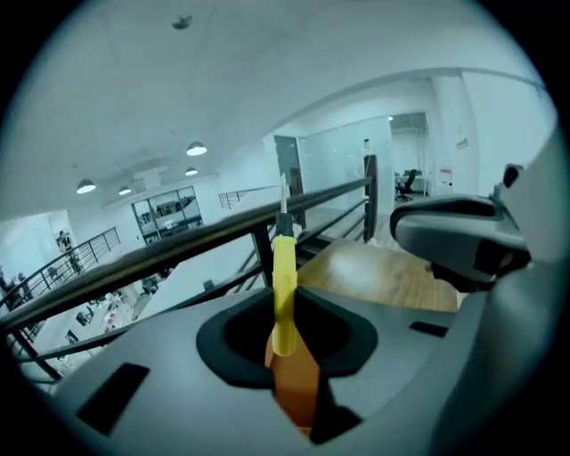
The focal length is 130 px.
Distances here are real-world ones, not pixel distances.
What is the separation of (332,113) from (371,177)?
270.0cm

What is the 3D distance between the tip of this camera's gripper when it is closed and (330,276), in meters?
0.392

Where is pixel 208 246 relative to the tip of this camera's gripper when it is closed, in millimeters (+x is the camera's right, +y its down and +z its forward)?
(-208, 5, 219)

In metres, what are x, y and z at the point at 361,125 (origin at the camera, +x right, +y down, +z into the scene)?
(1.761, -2.271, 2.392)

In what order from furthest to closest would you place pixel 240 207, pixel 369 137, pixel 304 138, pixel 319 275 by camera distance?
pixel 304 138, pixel 369 137, pixel 240 207, pixel 319 275

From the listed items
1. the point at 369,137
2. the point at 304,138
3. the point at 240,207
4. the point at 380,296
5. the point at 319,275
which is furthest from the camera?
the point at 304,138

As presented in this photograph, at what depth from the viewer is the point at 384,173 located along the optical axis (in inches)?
96.32

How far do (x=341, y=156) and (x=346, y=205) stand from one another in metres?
1.287

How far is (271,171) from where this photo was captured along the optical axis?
10.165ft

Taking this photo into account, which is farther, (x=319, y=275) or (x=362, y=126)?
(x=362, y=126)

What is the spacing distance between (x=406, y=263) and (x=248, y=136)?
316.5 centimetres

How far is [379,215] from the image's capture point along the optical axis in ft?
8.812

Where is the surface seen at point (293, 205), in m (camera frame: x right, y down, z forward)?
(0.037, -0.075, 0.513)

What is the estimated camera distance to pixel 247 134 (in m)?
2.503

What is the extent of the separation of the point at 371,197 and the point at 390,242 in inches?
38.11

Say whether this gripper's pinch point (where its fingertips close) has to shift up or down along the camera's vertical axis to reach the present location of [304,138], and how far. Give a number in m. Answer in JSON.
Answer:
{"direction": "up", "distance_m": 2.624}

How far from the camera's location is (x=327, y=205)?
3842 millimetres

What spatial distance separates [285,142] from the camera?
326.2cm

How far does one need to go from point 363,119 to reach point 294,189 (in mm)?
2368

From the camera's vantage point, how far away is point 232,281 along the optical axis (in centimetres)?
41.7

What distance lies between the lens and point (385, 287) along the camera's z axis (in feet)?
1.103

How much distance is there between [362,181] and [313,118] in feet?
10.666

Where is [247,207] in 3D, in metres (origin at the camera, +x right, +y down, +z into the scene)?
(-0.504, -0.240, 1.795)

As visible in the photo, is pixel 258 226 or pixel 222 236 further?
pixel 258 226

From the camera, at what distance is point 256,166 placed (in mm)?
3325

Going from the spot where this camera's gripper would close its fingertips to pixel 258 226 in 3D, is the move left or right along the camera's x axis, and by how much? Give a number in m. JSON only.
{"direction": "left", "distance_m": 0.089}
